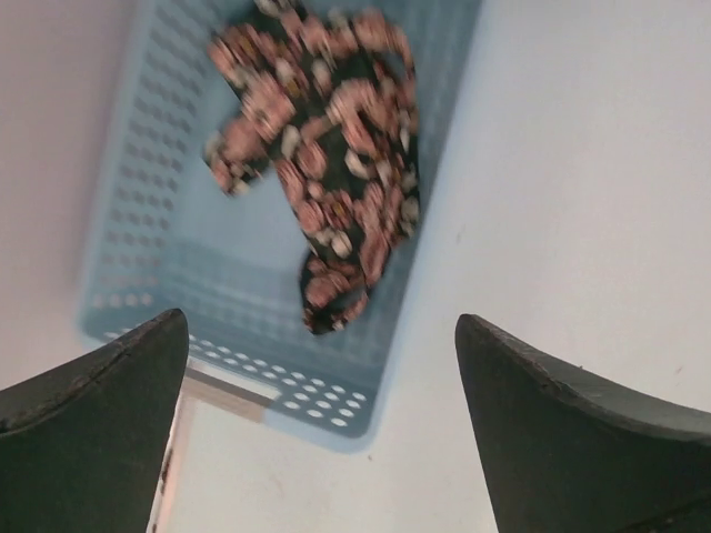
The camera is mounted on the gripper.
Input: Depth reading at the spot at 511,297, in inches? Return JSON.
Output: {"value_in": 12.6}
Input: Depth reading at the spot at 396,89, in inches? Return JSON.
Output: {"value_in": 12.5}
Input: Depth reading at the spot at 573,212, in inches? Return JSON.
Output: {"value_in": 12.3}
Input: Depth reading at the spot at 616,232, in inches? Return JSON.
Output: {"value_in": 12.1}
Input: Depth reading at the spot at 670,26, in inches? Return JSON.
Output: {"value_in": 12.0}
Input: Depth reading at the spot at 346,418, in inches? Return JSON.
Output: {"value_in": 10.9}
